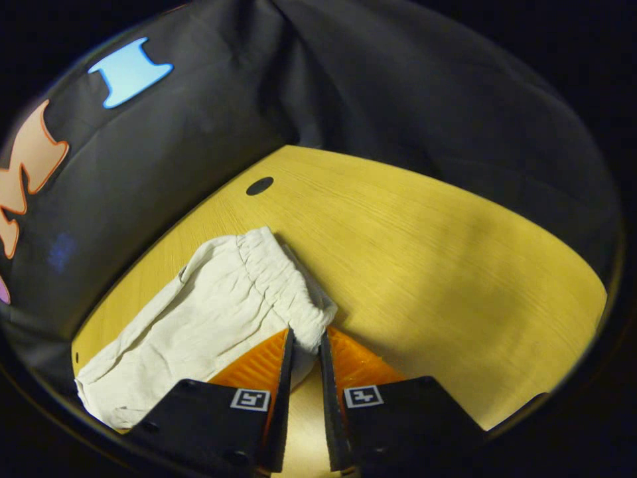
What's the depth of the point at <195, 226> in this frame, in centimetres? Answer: ~35.1 centimetres.
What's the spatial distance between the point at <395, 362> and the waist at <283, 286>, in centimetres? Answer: ~10.5 centimetres.
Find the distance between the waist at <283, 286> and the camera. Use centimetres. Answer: ~15.4 centimetres.
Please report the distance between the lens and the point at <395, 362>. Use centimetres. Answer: ~11.9 centimetres.
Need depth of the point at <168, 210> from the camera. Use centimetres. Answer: ~38.1 centimetres.
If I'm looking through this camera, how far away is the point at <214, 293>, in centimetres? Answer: ~17.3 centimetres.
